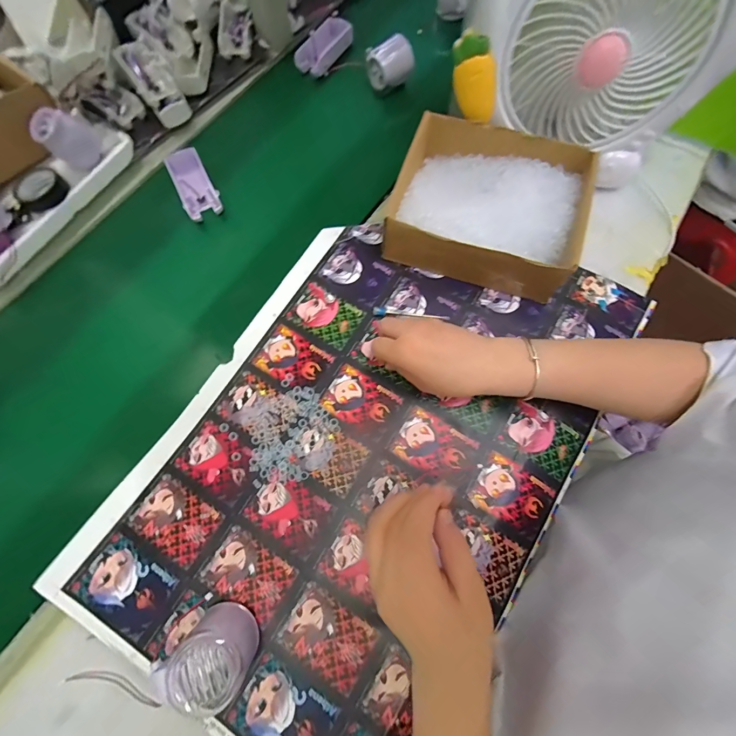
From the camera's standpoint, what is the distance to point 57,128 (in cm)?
44.5

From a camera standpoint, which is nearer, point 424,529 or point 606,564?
point 424,529

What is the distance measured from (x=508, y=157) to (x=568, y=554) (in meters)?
0.439

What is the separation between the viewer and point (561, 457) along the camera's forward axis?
36.9 centimetres

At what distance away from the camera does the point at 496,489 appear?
1.163 feet

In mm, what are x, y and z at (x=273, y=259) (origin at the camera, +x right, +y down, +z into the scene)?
(-200, -230, 751)

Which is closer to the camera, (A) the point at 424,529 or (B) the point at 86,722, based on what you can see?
(A) the point at 424,529

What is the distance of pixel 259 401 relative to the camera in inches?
15.46

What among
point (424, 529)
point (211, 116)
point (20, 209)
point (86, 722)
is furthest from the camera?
point (211, 116)

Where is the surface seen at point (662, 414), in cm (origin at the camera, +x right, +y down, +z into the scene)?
(25.9, 4.1, 31.2)

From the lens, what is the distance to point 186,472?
1.212 ft

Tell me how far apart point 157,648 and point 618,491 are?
0.435 meters

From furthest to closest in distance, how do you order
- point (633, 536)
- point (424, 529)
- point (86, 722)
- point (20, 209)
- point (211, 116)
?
point (211, 116), point (20, 209), point (86, 722), point (633, 536), point (424, 529)

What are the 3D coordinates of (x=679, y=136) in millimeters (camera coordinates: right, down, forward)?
(421, -312, 478)

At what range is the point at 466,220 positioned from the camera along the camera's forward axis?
40.1cm

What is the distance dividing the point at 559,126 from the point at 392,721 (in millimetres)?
630

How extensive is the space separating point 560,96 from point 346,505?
497 mm

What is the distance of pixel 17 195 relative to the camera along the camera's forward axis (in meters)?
0.450

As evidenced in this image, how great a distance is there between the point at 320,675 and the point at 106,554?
0.232m

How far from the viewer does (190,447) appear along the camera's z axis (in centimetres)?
37.8

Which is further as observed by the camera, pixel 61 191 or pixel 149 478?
pixel 61 191

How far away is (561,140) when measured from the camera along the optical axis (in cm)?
42.9

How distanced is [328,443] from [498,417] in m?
0.183
